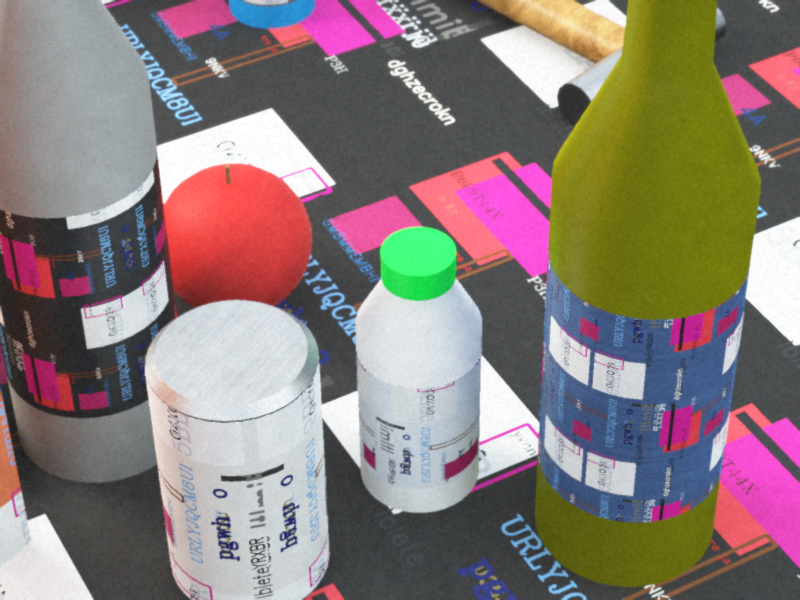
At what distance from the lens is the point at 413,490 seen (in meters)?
0.85

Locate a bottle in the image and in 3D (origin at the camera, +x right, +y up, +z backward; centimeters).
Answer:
[419, 377], at (0.8, -3.1, -80.5)

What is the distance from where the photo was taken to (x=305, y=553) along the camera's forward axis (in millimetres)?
803

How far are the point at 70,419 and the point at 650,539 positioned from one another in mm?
249

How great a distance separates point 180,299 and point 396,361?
0.19 meters

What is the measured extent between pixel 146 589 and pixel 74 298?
0.414 ft

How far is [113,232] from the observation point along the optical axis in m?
0.79

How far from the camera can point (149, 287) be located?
82.1 centimetres

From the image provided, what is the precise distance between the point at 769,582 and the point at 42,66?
361 mm

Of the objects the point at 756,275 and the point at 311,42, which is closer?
the point at 756,275

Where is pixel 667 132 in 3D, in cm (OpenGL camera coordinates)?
(9.2, 5.8, -69.0)

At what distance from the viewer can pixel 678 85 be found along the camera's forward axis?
0.68 meters

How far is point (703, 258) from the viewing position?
71.1cm

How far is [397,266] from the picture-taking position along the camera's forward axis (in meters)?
0.79

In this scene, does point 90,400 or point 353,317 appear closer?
point 90,400

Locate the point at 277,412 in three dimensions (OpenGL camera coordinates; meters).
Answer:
(-0.045, -0.042, -0.741)

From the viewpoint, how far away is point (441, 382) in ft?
2.65

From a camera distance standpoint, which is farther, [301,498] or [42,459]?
[42,459]
